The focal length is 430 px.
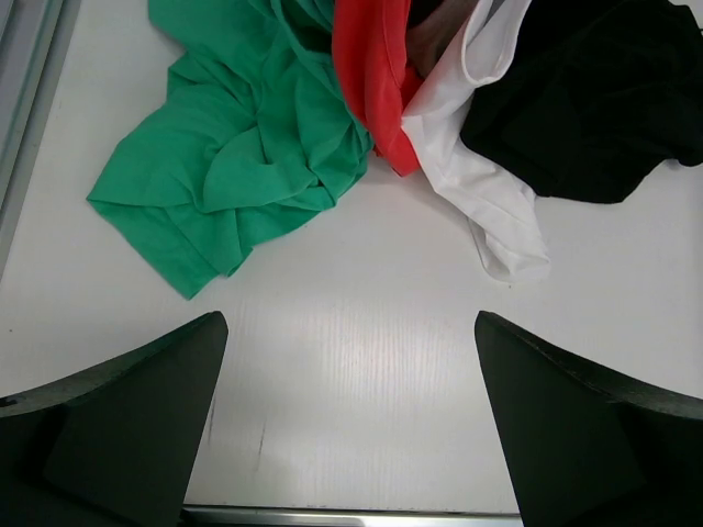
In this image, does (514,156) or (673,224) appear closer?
(514,156)

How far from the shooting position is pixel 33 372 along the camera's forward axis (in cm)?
32.2

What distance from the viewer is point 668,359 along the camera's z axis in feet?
1.42

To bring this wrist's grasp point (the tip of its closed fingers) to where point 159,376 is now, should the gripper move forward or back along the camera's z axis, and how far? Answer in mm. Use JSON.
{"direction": "back", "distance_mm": 49}

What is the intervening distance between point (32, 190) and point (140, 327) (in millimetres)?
141

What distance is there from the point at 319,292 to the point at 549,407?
29.0cm

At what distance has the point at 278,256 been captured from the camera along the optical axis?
1.224 feet

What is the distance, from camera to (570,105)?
1.279ft

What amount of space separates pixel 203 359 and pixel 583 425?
0.332 ft

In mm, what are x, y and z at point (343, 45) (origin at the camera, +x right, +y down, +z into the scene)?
(-6, -121, 230)

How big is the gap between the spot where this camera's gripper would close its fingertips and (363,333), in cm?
23.0

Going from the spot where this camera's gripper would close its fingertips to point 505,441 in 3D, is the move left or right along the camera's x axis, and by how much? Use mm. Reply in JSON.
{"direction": "right", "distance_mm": 45}

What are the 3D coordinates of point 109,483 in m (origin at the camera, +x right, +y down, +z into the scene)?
(-0.046, 0.040, 0.080)

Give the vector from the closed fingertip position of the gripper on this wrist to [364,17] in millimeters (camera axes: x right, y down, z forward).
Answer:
(7, -140, 57)

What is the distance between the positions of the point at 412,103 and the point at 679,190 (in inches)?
14.35

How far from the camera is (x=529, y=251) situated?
398 millimetres

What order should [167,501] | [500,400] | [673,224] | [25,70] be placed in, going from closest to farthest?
[167,501], [500,400], [25,70], [673,224]

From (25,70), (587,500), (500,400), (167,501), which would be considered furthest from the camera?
(25,70)

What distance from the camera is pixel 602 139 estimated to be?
0.44 meters

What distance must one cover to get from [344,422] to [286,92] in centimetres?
27.7

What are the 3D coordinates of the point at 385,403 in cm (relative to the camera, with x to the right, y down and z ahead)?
(2.7, 11.4, 37.0)

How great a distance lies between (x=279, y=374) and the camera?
14.04 inches

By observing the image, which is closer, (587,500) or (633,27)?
(587,500)

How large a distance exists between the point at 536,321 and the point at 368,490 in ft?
0.72

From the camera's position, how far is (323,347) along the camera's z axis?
36.8 cm

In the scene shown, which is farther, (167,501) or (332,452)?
(332,452)

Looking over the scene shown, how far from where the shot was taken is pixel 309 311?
37.1 centimetres
